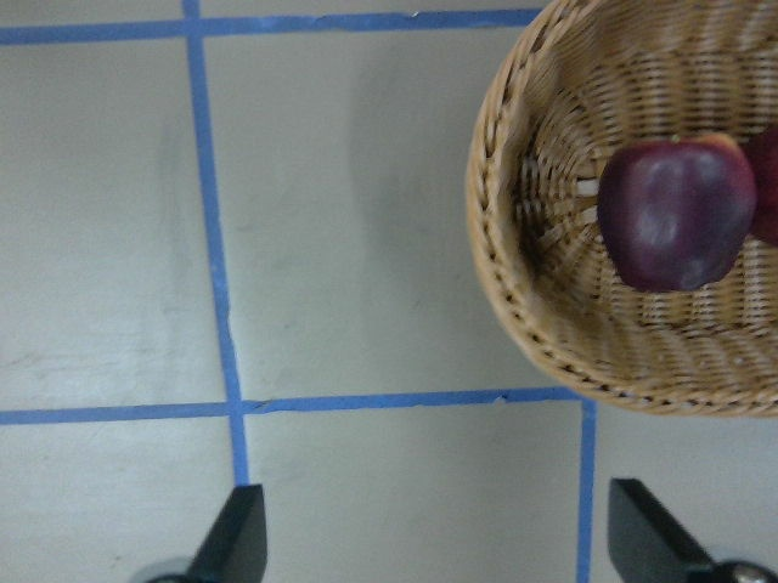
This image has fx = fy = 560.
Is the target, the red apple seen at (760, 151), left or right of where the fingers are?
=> right
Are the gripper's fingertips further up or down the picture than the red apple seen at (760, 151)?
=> down
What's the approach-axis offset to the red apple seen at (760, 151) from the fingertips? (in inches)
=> 6.3
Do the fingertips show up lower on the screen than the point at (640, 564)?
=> no
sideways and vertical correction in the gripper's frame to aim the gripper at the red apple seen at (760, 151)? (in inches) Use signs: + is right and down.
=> [7.4, -4.7]
